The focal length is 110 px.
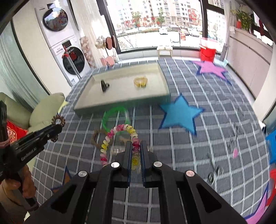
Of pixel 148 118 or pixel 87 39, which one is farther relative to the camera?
pixel 87 39

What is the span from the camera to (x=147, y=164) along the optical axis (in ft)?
0.242

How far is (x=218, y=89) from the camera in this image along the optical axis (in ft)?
0.871

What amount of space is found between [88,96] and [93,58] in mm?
1793

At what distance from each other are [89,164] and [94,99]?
0.735 feet

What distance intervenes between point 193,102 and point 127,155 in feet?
0.813

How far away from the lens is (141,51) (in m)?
1.755

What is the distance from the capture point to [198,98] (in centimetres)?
26.1

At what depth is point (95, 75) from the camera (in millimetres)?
418

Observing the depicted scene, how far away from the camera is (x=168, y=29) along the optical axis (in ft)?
4.432

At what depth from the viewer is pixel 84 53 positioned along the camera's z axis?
148.9cm

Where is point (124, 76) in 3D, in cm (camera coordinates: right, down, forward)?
(-4.3, -16.0, 39.5)

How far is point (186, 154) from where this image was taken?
0.184 metres

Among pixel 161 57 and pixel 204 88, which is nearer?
pixel 204 88

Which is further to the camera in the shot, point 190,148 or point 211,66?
point 211,66

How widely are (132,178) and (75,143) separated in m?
0.181

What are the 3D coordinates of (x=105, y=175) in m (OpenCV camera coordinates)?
(-0.020, 0.039, 0.062)
